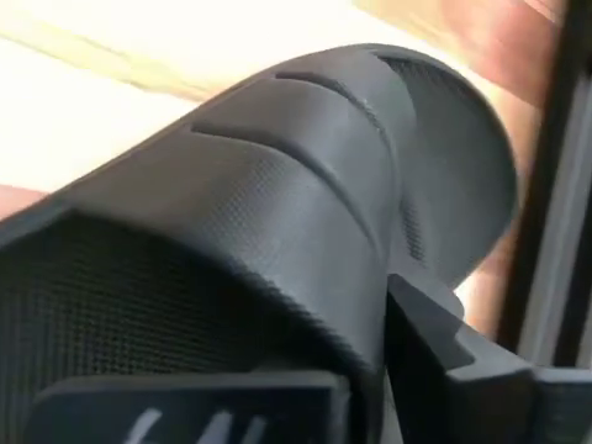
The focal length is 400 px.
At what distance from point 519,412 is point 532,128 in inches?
7.52

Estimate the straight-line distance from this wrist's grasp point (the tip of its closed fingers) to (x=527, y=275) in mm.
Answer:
126

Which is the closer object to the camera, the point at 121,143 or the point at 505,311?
the point at 121,143

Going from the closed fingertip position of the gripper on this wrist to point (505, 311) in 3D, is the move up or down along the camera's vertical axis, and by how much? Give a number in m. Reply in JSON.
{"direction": "down", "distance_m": 0.027}

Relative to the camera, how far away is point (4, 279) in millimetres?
104

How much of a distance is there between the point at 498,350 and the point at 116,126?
116 millimetres

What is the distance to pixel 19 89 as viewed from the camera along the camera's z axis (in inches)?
4.46

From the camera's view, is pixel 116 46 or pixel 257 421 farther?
pixel 116 46

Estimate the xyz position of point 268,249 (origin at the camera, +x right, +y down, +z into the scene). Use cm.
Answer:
(-0.5, 0.5, 7.2)

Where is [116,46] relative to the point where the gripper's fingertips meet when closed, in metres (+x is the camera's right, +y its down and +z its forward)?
(-0.073, -0.069, 0.013)

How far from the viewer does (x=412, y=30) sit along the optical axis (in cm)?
15.6

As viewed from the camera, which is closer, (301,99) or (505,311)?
(301,99)

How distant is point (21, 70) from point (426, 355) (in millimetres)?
122

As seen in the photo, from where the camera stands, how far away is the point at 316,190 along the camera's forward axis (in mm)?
86

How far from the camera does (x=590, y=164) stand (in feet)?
0.626

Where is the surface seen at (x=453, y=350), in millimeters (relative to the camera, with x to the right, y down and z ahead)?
(26, 21, 63)

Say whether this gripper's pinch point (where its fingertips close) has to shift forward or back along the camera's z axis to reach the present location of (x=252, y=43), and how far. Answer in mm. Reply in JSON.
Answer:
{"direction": "forward", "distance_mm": 27}

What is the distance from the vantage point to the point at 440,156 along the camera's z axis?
0.527 ft

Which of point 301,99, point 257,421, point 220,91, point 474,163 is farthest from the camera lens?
point 474,163

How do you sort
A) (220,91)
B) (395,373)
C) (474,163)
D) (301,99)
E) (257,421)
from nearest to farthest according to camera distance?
(257,421), (395,373), (301,99), (220,91), (474,163)

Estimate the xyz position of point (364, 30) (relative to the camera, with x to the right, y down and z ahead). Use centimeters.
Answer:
(2.6, -7.2, 14.8)

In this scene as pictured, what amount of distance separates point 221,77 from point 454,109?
9.2 centimetres

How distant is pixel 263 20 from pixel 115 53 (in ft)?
0.154

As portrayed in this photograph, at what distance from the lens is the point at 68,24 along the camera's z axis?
115 mm

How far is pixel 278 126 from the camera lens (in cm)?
9.4

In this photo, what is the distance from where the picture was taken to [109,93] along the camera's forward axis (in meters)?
0.121
